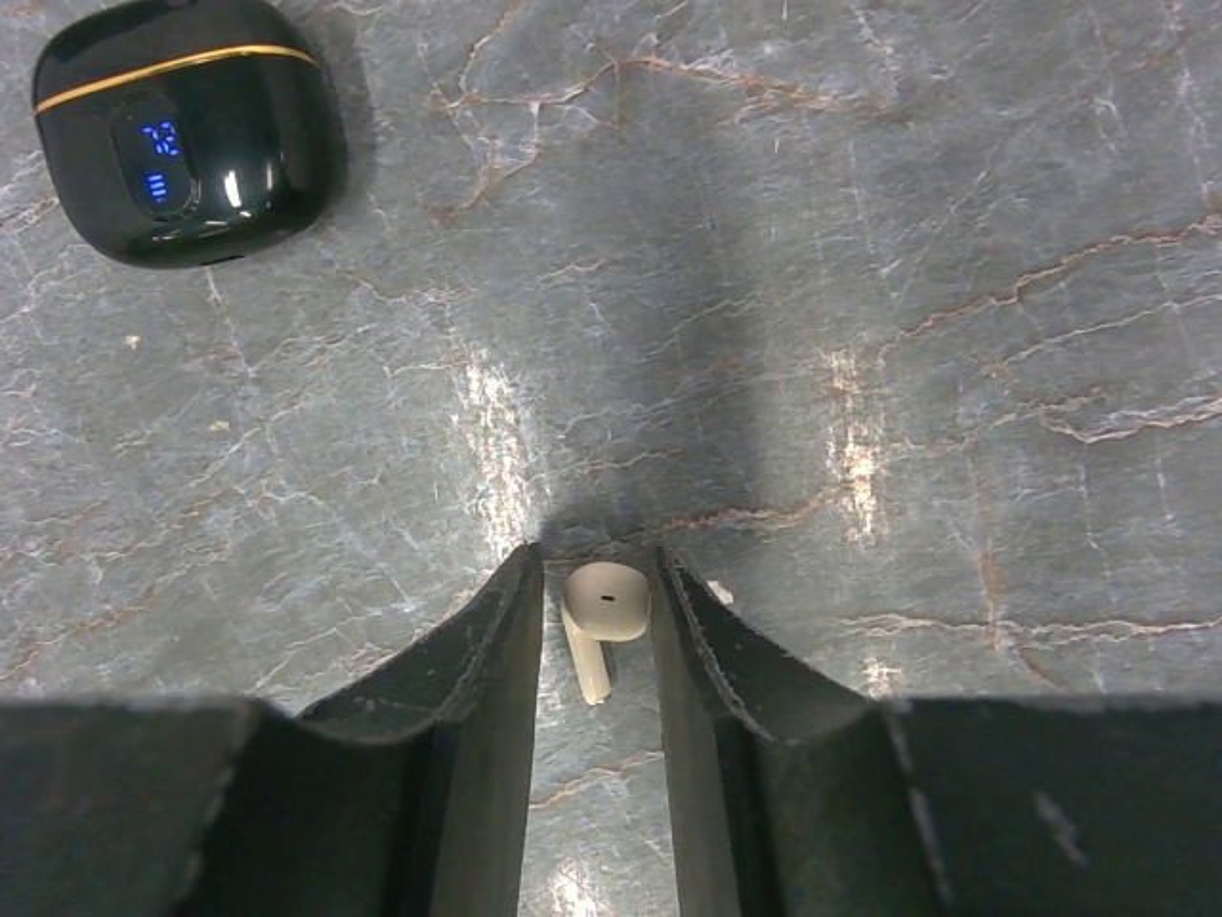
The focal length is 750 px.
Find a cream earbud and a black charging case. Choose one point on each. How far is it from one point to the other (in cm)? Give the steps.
Cream earbud: at (604, 606), depth ~ 14.7 cm
Black charging case: at (188, 123), depth ~ 12.8 cm
Difference in the image plane ~ 11.3 cm
Depth difference = 14.7 - 12.8 = 1.9 cm
Distance = sqrt(difference in the image plane**2 + depth difference**2) = sqrt(11.3**2 + 1.9**2) = 11.5 cm
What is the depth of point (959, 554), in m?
0.14
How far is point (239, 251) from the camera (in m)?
0.14
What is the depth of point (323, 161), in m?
0.14
